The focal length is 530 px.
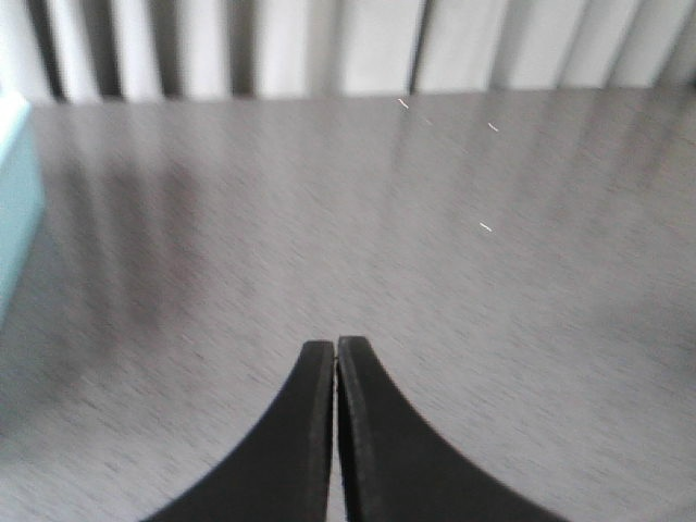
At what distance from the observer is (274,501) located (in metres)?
0.06

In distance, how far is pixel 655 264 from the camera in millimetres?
557

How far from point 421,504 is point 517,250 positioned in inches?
20.41

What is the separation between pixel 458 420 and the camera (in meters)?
0.39

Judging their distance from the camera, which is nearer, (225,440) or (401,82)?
(225,440)

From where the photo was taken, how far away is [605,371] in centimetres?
43.7

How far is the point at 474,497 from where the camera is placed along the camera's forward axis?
2.49 inches

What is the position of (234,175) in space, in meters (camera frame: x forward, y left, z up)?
(0.616, 0.132, 0.071)

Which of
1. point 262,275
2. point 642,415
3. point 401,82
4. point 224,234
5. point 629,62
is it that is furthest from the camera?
point 629,62

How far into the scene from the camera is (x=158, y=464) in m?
0.35

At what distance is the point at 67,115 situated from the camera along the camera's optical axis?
671 mm

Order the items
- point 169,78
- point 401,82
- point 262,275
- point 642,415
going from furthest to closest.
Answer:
point 401,82
point 169,78
point 262,275
point 642,415

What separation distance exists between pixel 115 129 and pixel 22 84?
0.478ft

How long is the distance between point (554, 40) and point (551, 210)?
1.251 ft

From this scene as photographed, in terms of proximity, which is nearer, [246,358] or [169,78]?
[246,358]

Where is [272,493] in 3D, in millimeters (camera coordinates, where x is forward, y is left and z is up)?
(64, 9, -30)

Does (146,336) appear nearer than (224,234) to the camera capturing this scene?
Yes

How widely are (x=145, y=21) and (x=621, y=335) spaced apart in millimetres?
651

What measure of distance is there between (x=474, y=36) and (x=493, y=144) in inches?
7.87

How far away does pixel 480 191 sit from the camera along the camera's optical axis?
2.092 feet

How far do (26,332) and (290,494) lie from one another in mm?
425

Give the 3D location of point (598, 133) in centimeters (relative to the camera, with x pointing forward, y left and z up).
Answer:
(79.4, -36.9, 15.3)

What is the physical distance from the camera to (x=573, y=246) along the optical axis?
0.57m
